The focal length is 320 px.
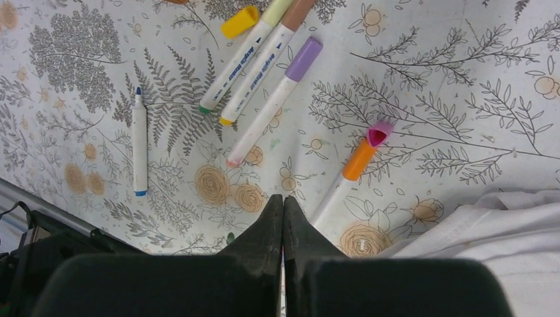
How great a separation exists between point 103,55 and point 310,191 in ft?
0.820

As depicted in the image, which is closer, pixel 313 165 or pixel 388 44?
pixel 388 44

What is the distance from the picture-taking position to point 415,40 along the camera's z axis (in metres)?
0.195

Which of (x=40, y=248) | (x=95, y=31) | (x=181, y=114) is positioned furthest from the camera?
(x=95, y=31)

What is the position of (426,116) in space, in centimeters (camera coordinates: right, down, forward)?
(9.5, -2.7, 20.2)

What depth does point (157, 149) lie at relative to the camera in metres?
0.318

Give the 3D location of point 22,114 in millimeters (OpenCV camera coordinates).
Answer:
(-333, -57, 413)

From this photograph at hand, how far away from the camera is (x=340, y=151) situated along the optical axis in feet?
0.765

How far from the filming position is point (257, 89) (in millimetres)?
253

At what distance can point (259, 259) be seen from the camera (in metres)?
0.075

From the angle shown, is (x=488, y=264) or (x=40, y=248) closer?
(x=40, y=248)

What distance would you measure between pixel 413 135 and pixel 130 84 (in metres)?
0.263

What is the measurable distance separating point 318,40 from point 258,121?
0.241ft

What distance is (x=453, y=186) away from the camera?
204mm

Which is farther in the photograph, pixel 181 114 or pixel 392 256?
pixel 181 114

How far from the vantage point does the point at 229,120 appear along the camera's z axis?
0.852ft

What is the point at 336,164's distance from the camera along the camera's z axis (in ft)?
0.777

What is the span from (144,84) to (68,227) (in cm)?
25.1

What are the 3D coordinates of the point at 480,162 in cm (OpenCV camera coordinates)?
(12.5, 0.3, 19.4)

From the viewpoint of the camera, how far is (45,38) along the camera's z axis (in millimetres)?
356

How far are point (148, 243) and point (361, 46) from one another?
0.305 metres

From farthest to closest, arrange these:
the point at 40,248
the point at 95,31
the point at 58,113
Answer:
the point at 58,113 > the point at 95,31 > the point at 40,248

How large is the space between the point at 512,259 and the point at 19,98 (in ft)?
1.768
